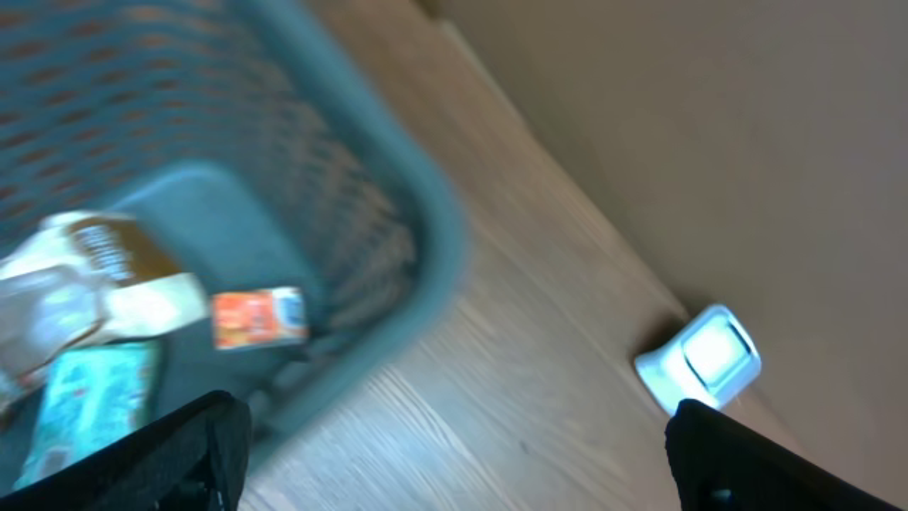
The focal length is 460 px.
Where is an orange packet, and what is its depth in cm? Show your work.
Location: (260, 317)
Endpoints: (257, 291), (262, 346)
Apparent span = sqrt((262 - 257)^2 + (346 - 291)^2) = 55 px
Real span ≈ 5.1 cm
Distance = focal length * real span / apparent span = 460 * 5.1 / 55 = 42.7 cm
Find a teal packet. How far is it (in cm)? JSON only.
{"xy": [102, 378], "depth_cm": 36.6}
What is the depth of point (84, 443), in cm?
35.6
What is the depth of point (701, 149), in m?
0.541
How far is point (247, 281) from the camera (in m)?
0.456
